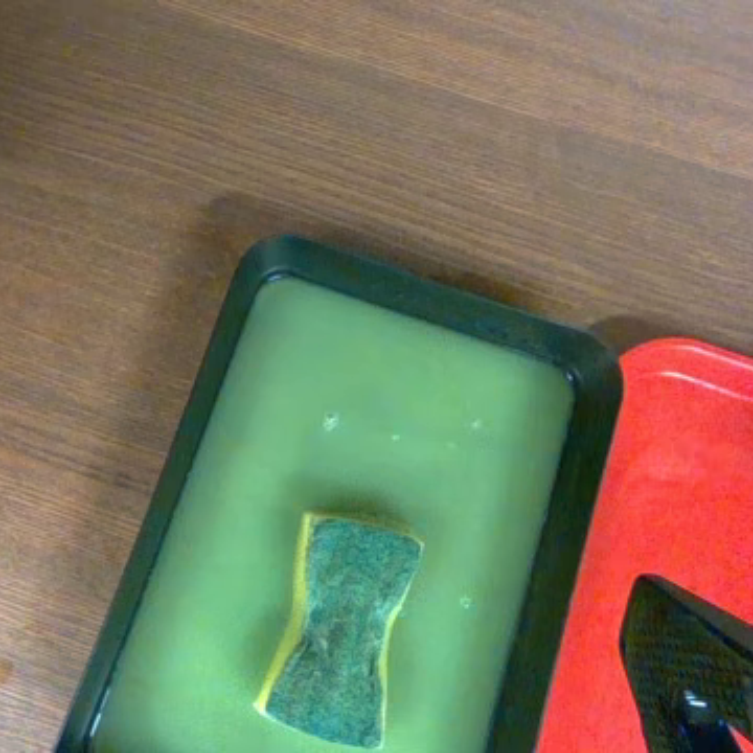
[request] Compute the left/right, up/down and forward/back components of the move to the sponge located at (323, 697), in the hand frame. Report lengths in inches.
[reply] right: 0.5 in, down: 7.1 in, forward: 5.2 in
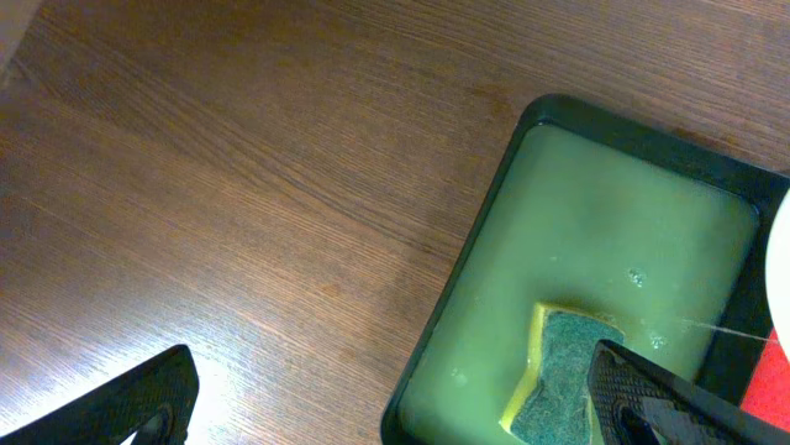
[request] Compute the left/right, up/down and forward/back components of the move to the sponge located at (547, 418), in the hand frame. Report lengths in inches.
[reply] right: 3.9 in, down: 6.2 in, forward: 4.2 in
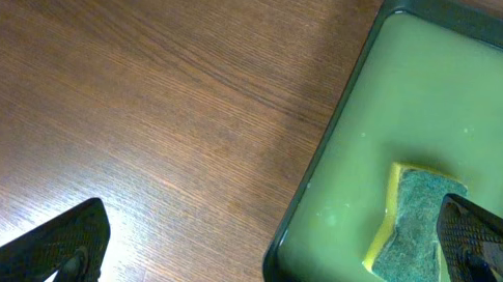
[request] Compute the left/right, up/down and forward/back components of the move to the sponge located at (402, 259), in the hand frame. Report lengths in inches.
[reply] right: 3.9 in, down: 6.2 in, forward: 4.2 in
